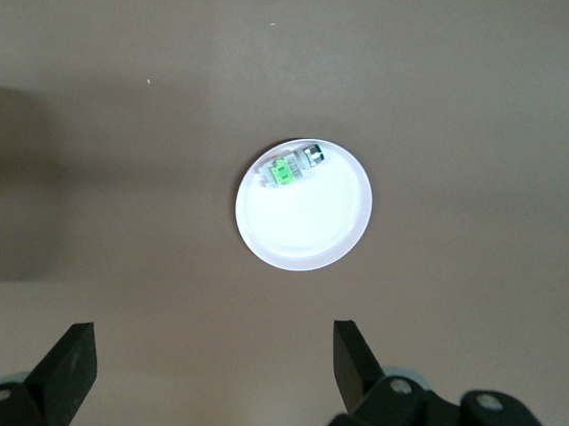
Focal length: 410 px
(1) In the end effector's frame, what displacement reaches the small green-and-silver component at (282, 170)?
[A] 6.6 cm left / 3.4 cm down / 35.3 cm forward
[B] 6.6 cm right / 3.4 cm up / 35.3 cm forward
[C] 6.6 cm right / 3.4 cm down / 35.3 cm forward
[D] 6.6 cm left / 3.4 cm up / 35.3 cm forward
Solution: B
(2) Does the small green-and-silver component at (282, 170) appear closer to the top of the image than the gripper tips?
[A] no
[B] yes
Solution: B
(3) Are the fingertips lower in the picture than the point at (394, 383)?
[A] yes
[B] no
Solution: B
